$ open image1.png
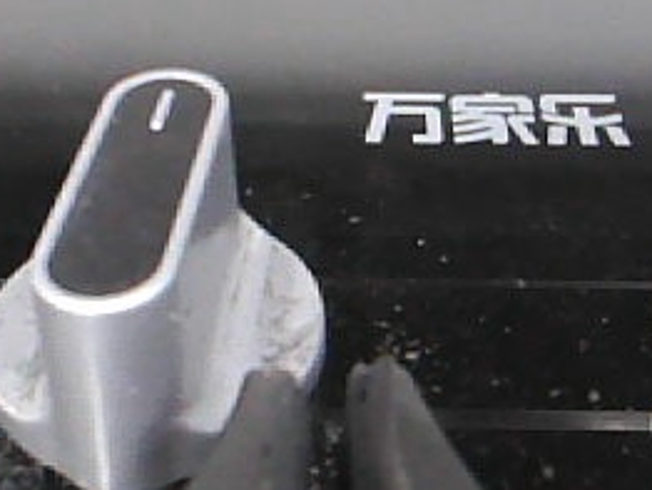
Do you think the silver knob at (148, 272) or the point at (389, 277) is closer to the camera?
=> The silver knob at (148, 272)
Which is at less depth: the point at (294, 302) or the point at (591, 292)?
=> The point at (294, 302)
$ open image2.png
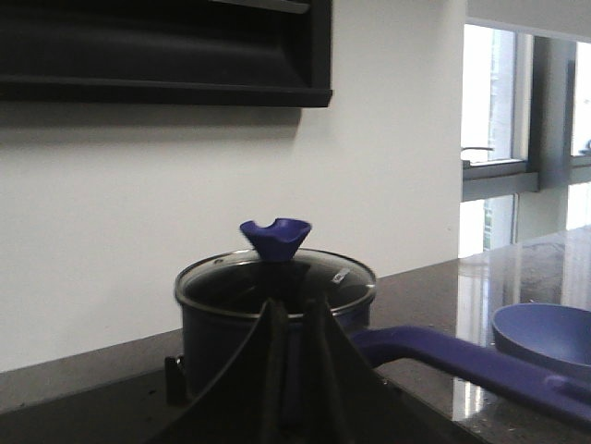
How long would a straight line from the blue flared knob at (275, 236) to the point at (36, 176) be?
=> 313 millimetres
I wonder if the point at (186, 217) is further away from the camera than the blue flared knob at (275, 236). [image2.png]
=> Yes
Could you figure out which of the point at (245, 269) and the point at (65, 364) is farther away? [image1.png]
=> The point at (245, 269)
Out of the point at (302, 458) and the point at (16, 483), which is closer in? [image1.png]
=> The point at (302, 458)
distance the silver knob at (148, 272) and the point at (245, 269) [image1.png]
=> 27 millimetres
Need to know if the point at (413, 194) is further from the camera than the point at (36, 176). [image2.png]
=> Yes
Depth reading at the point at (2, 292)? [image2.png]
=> 507 millimetres
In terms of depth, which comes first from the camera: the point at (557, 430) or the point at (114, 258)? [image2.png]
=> The point at (557, 430)
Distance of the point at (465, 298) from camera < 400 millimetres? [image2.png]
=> No
